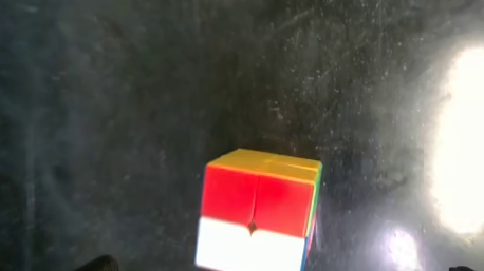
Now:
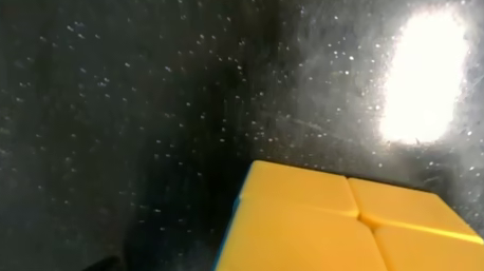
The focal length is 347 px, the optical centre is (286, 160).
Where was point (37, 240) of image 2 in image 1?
[145, 192]
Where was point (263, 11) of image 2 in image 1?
[236, 88]
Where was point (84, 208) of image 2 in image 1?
[165, 176]
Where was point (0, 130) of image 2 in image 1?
[134, 142]
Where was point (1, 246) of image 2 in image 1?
[131, 195]
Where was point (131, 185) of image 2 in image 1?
[185, 164]
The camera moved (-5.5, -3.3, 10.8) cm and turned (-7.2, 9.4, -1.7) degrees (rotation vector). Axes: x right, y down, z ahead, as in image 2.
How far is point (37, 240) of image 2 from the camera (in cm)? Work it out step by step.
In image 1: (145, 192)
Lens distortion: small
Corrected for the turn = (145, 192) rotated by (7.2, -9.4, 1.7) degrees = (73, 144)
Shift in y = 144 − 240 = -96 px
Pixels from centre = 144 − 160 = -16 px
Depth = (focal length × move down − pixels from centre × move ahead) / shift = (347 × (-3.3) − (-16) × 10.8) / (-96) = (-1145.1 − (-172.8)) / (-96) = -972.3 / (-96) = 10.1 cm
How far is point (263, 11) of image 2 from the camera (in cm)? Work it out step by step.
In image 1: (236, 88)
Lens distortion: small
Corrected for the turn = (236, 88) rotated by (7.2, -9.4, 1.7) degrees = (176, 35)
Shift in x = 176 − 263 = -87 px
Pixels from centre = 176 − 286 = -110 px
Depth = (focal length × move right − pixels from centre × move ahead) / shift = (347 × (-5.5) − (-110) × 10.8) / (-87) = (-1908.5 − (-1188)) / (-87) = -720.5 / (-87) = 8.3 cm
